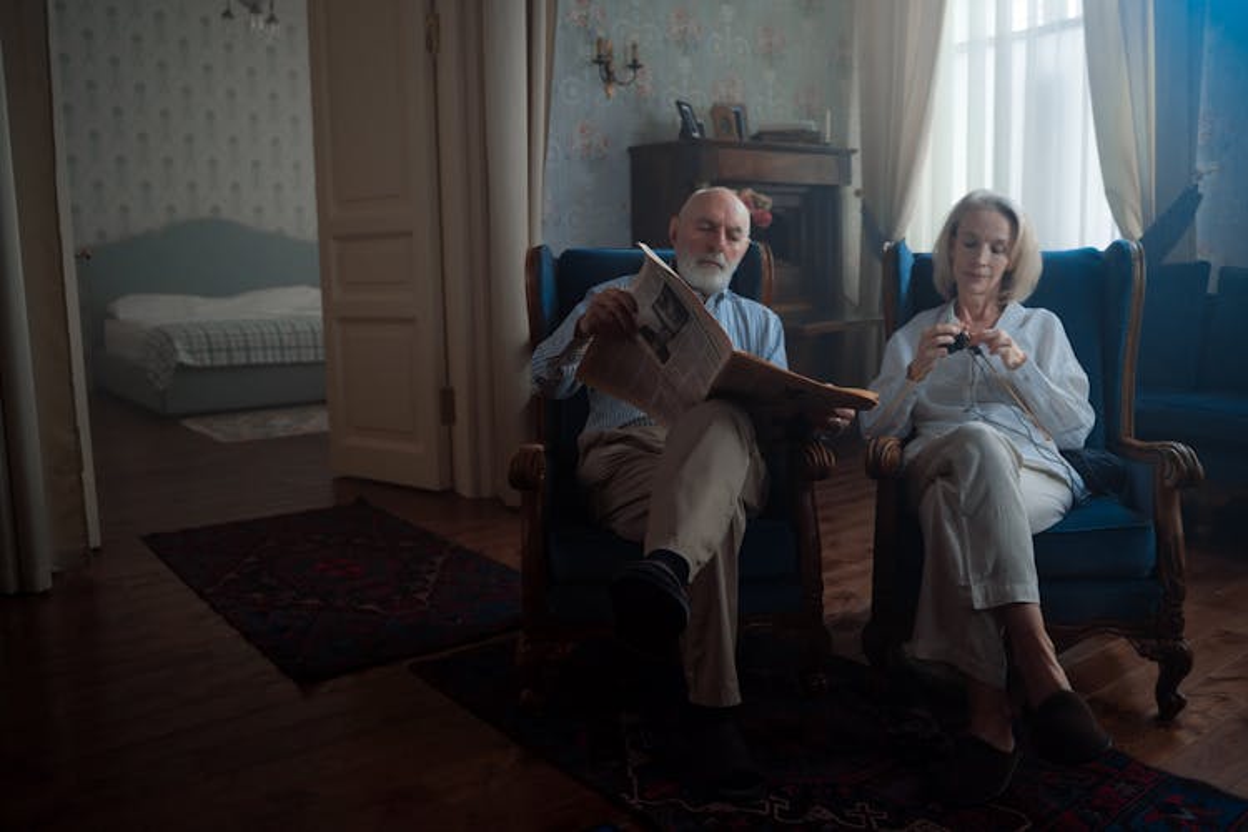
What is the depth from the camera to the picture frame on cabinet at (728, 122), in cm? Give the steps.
Opposite edges: (728, 102), (728, 141)
Actual size across the view ≈ 18.1 cm
Size in pixels = 141 - 102 = 39 px
Focal length ≈ 1000 px
Distance from the camera = focal length * actual size / size in pixels = 1000 * 18.1 / 39 = 464.1 cm
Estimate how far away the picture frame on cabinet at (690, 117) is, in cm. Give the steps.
Opposite edges: (687, 101), (692, 139)
Actual size across the view ≈ 17.3 cm
Size in pixels = sqrt((692 - 687)^2 + (139 - 101)^2) = 38 px
Distance from the camera = focal length * actual size / size in pixels = 1000 * 17.3 / 38 = 455.3 cm
